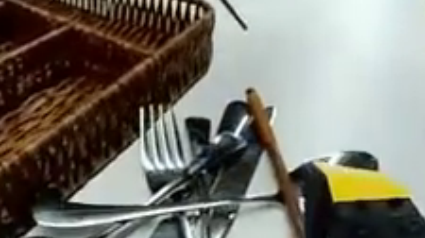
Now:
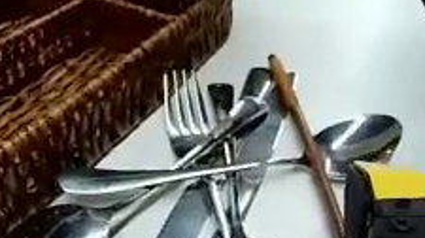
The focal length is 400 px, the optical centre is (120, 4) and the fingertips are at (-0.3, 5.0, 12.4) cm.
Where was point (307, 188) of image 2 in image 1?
[280, 226]
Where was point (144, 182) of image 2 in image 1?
[117, 216]
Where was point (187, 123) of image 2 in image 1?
[163, 157]
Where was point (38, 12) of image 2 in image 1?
[18, 40]
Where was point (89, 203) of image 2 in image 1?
[62, 236]
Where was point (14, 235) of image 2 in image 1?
out of view
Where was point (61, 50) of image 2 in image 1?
[40, 79]
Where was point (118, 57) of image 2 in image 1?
[95, 90]
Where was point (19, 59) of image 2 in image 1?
out of view
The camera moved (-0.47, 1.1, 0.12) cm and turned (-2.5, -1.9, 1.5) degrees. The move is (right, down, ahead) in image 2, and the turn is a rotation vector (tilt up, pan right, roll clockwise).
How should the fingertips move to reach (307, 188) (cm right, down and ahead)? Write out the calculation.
Match in image 1: (280, 226)
Lens distortion: too large to triangulate
Depth ≈ 18.5 cm
Right of the camera ≈ 10.2 cm
Down from the camera ≈ 10.0 cm
From the fingertips = (right, down, depth) − fingertips = (10.2, 10.0, 18.5) − (-0.3, 5.0, 12.4) = (10.5, 5.0, 6.1) cm
Between the fingers? no
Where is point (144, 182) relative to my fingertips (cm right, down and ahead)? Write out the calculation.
Match in image 1: (117, 216)
Lens distortion: too large to triangulate
Depth ≈ 18.8 cm
Right of the camera ≈ 1.2 cm
Down from the camera ≈ 9.0 cm
From the fingertips = (right, down, depth) − fingertips = (1.2, 9.0, 18.8) − (-0.3, 5.0, 12.4) = (1.5, 4.0, 6.4) cm
Between the fingers? no
